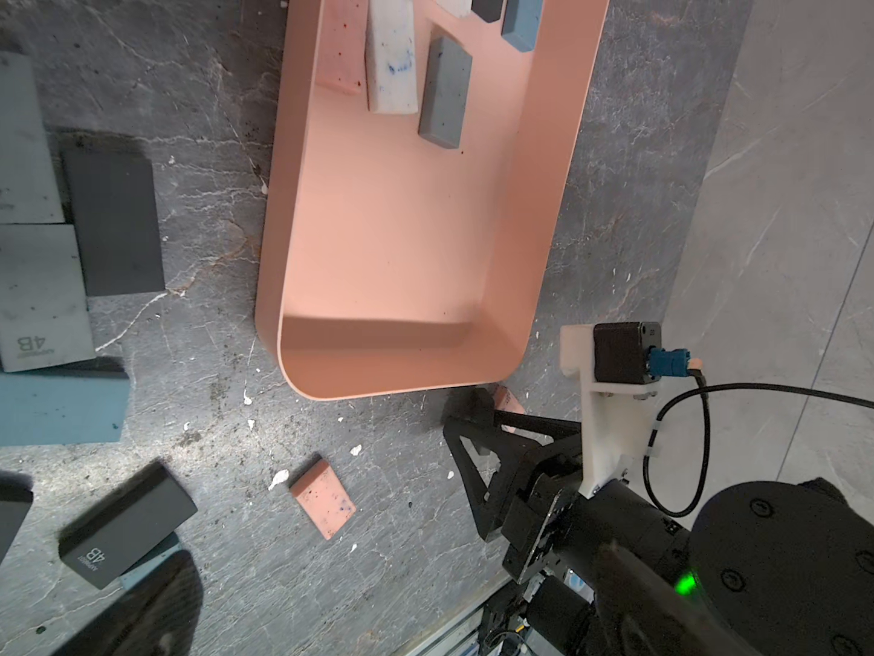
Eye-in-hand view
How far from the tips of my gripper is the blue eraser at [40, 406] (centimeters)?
13.4 centimeters, roughly.
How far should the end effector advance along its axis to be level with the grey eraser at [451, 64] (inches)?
7.4 inches or so.
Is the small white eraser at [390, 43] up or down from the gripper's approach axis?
Shift up.
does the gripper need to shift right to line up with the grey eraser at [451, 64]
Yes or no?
Yes
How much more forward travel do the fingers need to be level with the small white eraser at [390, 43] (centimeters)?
16.7 centimeters more.
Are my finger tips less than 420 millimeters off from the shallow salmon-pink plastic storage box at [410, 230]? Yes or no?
Yes
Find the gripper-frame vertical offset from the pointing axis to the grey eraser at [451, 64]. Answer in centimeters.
Go 11.6 centimeters up.
